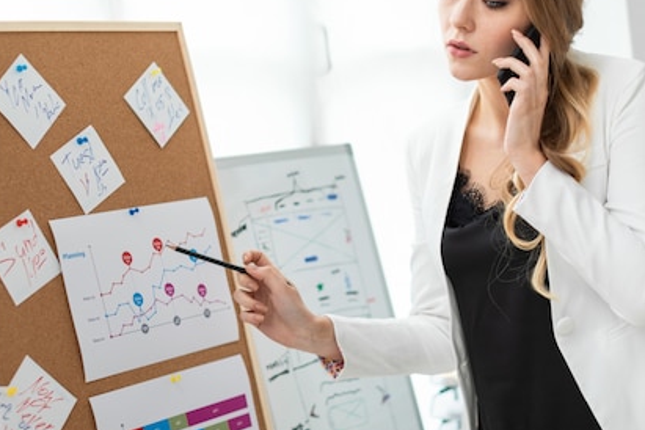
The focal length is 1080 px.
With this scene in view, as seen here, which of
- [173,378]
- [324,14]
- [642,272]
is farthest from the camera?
[324,14]

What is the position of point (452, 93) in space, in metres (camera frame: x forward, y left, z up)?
(3.18, -0.38, 0.36)

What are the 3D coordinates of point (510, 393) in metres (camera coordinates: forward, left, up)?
(1.74, -0.31, -0.29)

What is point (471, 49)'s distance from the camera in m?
1.77

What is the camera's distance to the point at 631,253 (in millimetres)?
1563

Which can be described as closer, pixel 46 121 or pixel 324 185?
pixel 46 121

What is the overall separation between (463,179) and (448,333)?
275mm

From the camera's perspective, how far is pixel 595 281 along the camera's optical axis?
62.6 inches

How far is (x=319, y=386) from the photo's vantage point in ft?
8.30

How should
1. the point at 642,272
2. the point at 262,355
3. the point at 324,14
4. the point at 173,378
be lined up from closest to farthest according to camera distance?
the point at 642,272, the point at 173,378, the point at 262,355, the point at 324,14

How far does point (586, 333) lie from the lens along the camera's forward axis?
5.52 feet

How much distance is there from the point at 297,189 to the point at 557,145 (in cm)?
101

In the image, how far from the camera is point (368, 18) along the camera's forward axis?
121 inches

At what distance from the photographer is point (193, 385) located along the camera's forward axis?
1884 mm

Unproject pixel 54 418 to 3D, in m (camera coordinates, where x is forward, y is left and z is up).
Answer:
(1.71, 0.42, -0.32)

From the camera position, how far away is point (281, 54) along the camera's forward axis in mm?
2915

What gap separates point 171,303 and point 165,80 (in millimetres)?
407

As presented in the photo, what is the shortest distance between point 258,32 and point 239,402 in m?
1.22

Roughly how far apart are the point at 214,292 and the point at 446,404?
1137 mm

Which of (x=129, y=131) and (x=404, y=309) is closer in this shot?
(x=129, y=131)

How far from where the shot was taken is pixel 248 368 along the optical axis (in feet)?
6.50

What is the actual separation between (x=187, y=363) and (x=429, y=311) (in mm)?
439
